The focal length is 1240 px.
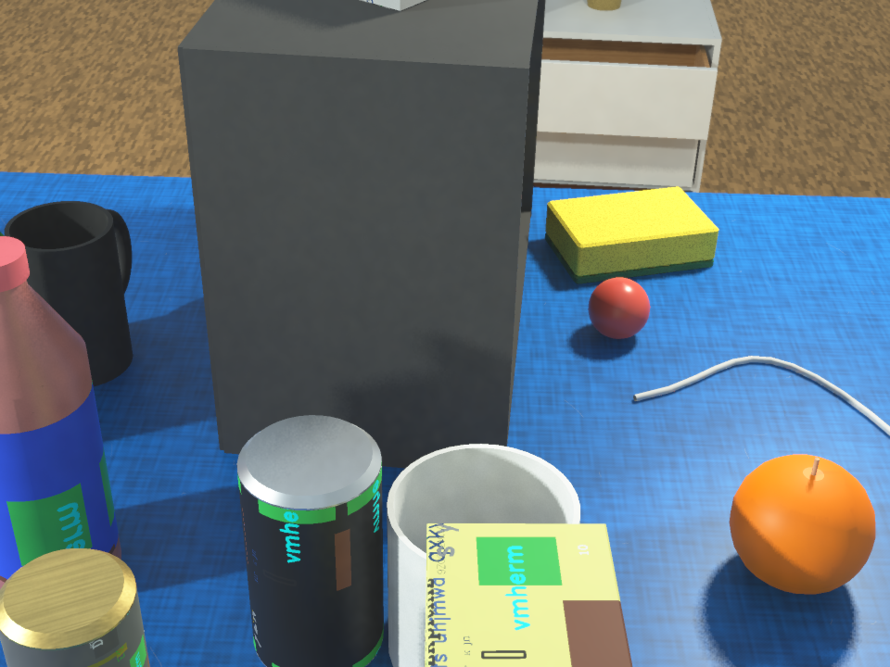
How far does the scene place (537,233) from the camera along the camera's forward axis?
992 mm

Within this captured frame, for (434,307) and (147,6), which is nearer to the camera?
(434,307)

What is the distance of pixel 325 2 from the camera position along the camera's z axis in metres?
0.675

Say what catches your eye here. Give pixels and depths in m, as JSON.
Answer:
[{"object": "mug", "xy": [82, 275], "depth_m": 0.765}, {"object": "sponge", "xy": [629, 234], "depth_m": 0.924}]

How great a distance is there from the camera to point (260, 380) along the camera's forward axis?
72.2cm

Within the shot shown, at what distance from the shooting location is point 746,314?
898 mm

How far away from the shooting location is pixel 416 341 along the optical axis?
2.279 feet

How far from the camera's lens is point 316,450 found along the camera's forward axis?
1.862 ft

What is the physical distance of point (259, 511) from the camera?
1.807ft

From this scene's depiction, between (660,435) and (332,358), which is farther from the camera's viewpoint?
(660,435)

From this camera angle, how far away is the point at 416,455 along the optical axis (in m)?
0.740

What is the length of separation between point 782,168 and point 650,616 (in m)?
2.790

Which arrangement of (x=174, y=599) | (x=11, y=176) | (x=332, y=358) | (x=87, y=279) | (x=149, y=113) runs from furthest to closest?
1. (x=149, y=113)
2. (x=11, y=176)
3. (x=87, y=279)
4. (x=332, y=358)
5. (x=174, y=599)

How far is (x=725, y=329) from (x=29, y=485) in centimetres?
49.6

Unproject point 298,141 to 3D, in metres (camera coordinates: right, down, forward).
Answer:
(-0.075, -0.099, 0.634)

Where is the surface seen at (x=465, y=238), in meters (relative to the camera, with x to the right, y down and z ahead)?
(0.011, -0.050, 0.655)

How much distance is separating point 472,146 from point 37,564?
0.290 meters

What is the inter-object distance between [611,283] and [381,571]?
0.327 metres
